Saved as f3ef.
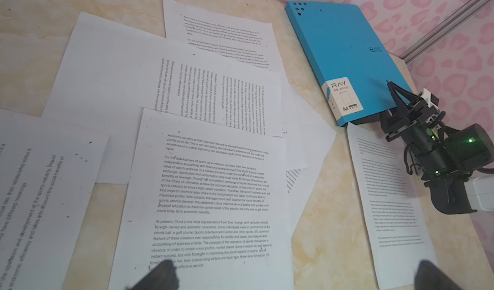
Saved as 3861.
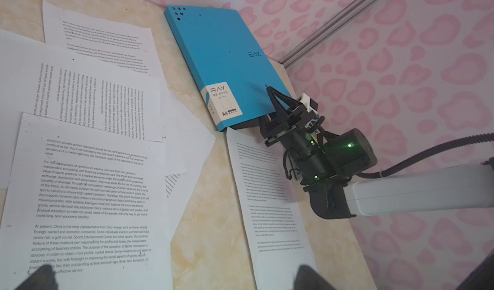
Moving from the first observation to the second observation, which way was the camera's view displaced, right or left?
right
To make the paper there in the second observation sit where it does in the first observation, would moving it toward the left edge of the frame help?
no
